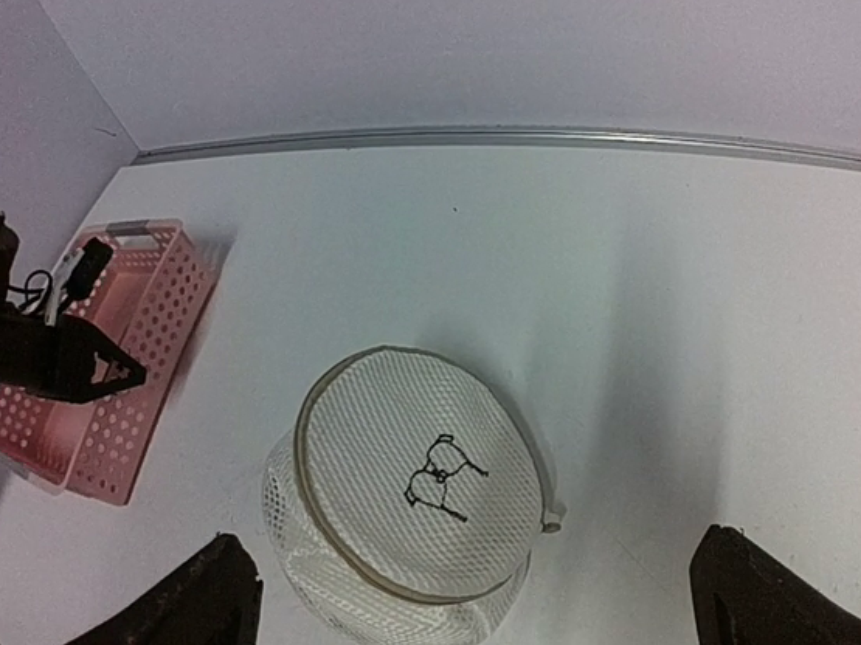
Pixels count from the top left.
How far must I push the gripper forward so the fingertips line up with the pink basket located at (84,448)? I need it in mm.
213

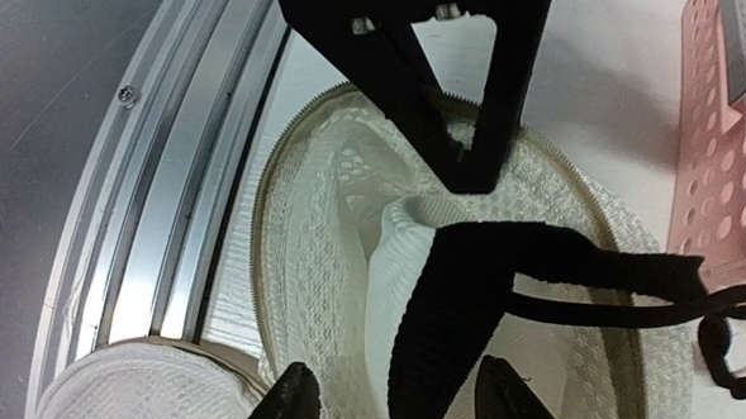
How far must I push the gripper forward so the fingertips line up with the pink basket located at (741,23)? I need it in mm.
86

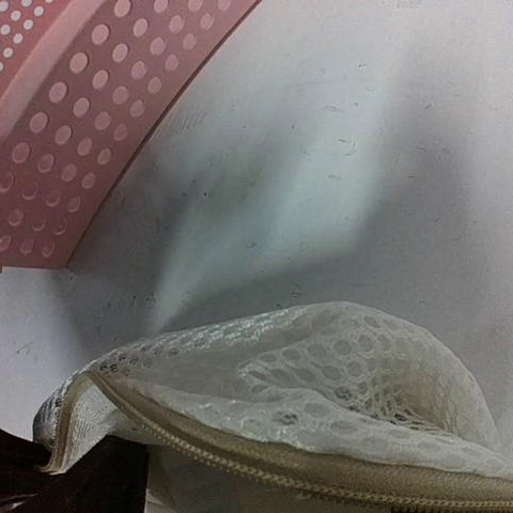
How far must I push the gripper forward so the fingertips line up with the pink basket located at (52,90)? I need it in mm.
76

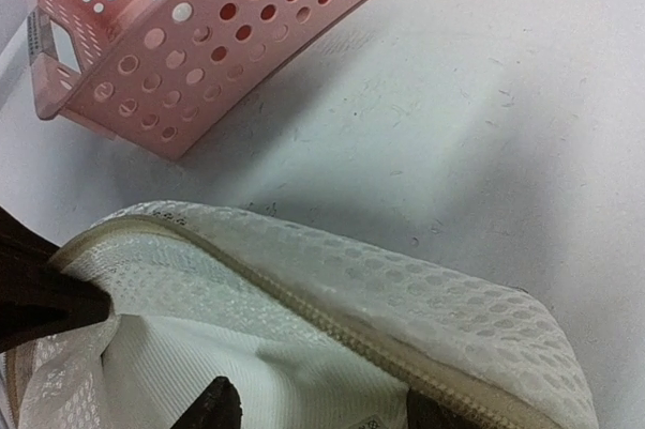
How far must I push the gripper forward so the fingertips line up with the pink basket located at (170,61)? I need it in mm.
91

